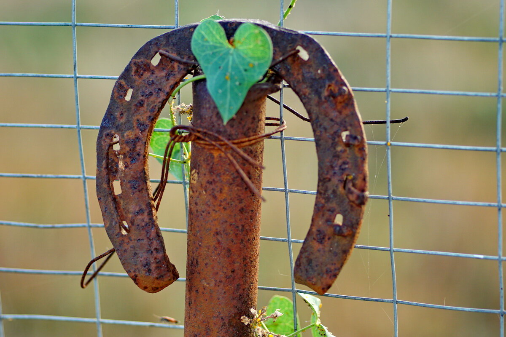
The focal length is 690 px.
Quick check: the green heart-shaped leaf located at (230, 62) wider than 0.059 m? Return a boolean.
False
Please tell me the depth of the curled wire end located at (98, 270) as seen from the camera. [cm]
40.2 cm
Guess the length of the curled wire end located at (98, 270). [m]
0.027 m
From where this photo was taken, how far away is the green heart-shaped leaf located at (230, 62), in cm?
31.6 cm
